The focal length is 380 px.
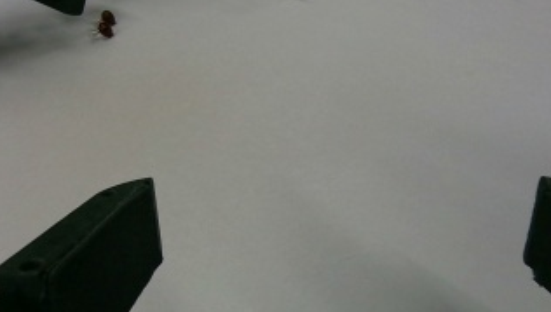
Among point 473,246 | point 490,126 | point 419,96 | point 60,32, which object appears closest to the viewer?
point 473,246

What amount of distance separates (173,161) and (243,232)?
0.063m

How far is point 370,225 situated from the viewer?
5.89 inches

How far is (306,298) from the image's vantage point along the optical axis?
0.450 ft

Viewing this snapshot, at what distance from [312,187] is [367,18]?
13.6 cm

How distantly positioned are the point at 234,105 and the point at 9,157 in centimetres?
13.9

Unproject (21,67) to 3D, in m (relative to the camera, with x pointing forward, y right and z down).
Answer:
(0.312, -0.196, -0.069)

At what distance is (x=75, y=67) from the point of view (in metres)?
0.292

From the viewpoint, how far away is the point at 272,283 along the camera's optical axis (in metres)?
0.144

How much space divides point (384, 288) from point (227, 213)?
0.075 m

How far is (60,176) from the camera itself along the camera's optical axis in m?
0.215

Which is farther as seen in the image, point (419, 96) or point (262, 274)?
point (419, 96)

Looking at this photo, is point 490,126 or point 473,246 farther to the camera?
point 490,126

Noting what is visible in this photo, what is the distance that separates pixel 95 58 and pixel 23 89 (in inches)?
2.12

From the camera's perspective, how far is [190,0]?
1.054ft

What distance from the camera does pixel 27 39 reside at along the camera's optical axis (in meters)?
0.344

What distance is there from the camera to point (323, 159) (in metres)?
0.177

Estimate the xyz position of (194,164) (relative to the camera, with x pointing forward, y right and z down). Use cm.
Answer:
(19.6, -4.1, 0.5)

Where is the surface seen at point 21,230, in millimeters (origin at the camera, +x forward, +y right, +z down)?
(195, -124, 37)

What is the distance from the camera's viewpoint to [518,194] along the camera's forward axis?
0.465 ft

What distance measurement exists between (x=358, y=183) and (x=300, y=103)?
0.063 m

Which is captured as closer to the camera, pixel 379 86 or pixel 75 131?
pixel 379 86

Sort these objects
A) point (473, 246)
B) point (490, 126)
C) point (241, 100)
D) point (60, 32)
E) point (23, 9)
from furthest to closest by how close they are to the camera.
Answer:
1. point (23, 9)
2. point (60, 32)
3. point (241, 100)
4. point (490, 126)
5. point (473, 246)
